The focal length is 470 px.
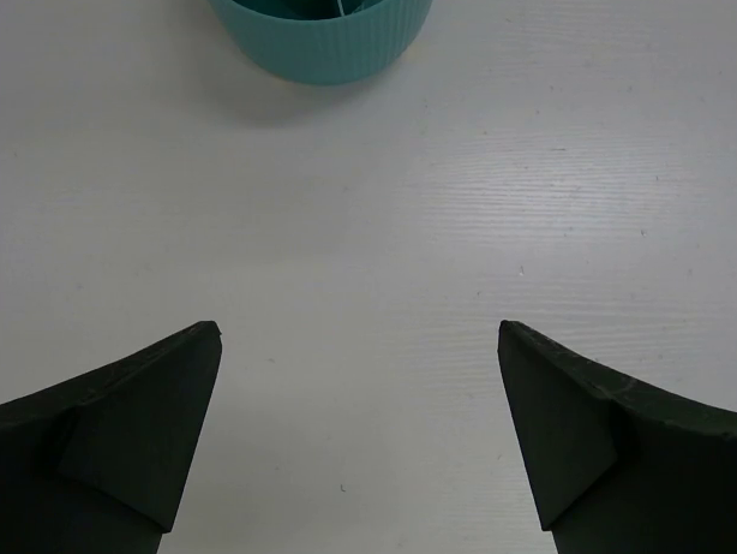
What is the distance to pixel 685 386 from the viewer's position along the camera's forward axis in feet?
1.029

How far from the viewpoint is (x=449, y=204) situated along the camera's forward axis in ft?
1.059

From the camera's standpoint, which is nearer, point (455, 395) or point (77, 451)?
point (77, 451)

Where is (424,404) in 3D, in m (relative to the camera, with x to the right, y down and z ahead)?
(0.038, 0.086, 0.316)

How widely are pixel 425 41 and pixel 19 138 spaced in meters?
0.293

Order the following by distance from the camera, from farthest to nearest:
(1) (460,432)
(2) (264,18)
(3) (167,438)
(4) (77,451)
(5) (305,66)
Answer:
1. (1) (460,432)
2. (5) (305,66)
3. (2) (264,18)
4. (3) (167,438)
5. (4) (77,451)

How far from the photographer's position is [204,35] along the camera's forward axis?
33.2 centimetres

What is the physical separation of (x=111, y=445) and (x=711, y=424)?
0.334 feet

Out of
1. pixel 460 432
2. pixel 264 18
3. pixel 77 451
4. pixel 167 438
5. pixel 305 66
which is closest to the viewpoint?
pixel 77 451

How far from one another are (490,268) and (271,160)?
0.168 metres

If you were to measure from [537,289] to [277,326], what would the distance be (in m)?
0.178

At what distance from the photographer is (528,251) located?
320 millimetres

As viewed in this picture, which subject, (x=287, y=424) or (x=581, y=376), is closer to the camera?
(x=581, y=376)

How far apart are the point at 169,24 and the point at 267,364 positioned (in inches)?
9.82

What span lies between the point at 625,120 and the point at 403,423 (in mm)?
260

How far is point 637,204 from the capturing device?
321mm

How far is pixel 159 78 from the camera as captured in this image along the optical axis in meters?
0.331

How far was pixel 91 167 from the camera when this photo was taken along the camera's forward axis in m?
0.327

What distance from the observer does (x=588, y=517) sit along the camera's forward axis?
8.7 centimetres

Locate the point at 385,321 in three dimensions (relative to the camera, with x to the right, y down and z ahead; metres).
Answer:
(0.012, 0.030, 0.319)

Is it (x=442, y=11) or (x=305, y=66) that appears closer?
(x=305, y=66)

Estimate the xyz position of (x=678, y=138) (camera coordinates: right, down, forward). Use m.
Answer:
(0.217, -0.096, 0.323)

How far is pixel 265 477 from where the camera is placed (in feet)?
1.032
